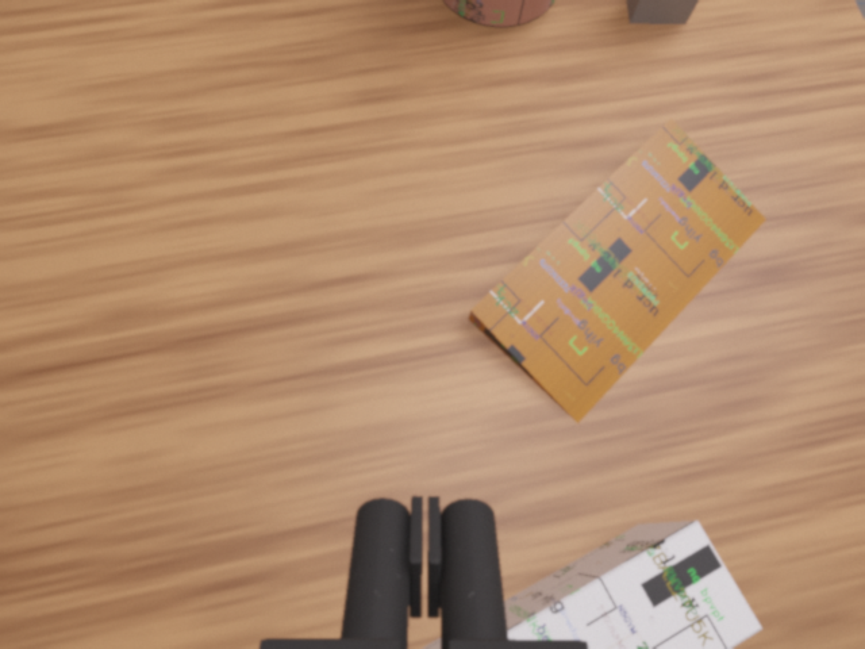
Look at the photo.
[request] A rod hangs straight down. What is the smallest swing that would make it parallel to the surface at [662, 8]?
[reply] 0 degrees
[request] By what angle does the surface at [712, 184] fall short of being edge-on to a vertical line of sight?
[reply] 79 degrees
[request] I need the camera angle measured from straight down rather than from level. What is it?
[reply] 18 degrees
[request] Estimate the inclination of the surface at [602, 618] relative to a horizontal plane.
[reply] 0 degrees
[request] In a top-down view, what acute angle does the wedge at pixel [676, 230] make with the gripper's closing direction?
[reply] 46 degrees
